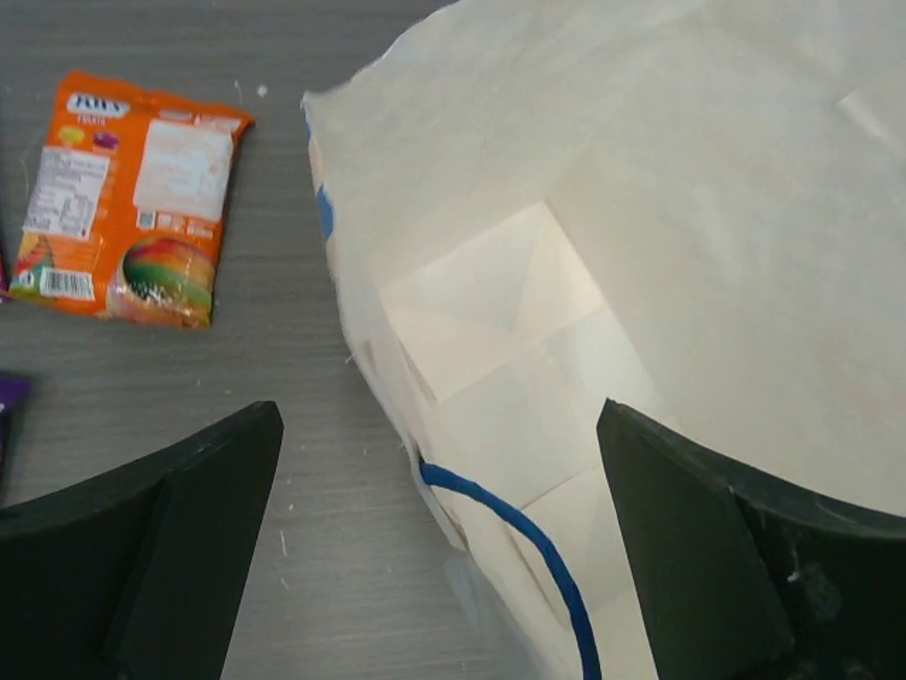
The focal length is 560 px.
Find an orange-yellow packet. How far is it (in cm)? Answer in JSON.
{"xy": [123, 220], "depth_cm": 37.3}
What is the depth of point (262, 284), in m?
0.40
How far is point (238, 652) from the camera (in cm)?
37.1
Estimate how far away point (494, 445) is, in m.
0.40
